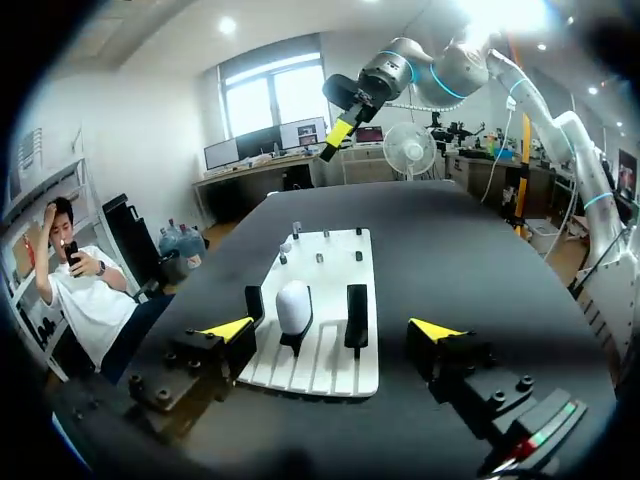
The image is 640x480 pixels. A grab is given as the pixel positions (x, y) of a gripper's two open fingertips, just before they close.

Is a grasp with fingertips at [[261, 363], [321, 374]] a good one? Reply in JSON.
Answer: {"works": false, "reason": "misses"}

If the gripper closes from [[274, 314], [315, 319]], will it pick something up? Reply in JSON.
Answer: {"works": true}

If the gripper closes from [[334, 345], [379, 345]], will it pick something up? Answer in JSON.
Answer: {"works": true}

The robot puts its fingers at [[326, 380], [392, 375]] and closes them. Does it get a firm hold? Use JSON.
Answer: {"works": false, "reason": "misses"}

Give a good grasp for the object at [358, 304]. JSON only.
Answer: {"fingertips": [[337, 327], [378, 326]]}

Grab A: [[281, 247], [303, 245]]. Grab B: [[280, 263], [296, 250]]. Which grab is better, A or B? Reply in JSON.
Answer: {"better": "B", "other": "misses"}

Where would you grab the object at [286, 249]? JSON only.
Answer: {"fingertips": [[275, 257], [298, 256]]}

